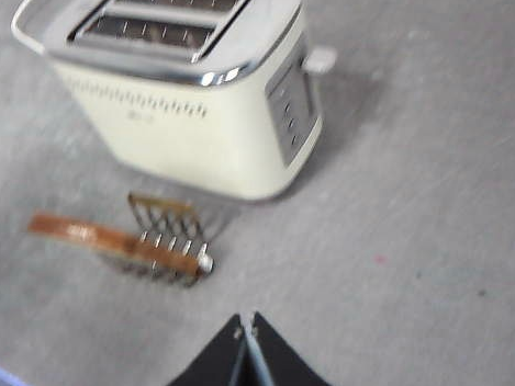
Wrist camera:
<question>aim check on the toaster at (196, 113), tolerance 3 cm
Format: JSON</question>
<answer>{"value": false}</answer>
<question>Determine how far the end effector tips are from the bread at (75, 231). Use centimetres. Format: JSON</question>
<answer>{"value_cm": 30.3}</answer>
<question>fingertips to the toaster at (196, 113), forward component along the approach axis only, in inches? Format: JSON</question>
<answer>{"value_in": 13.1}</answer>
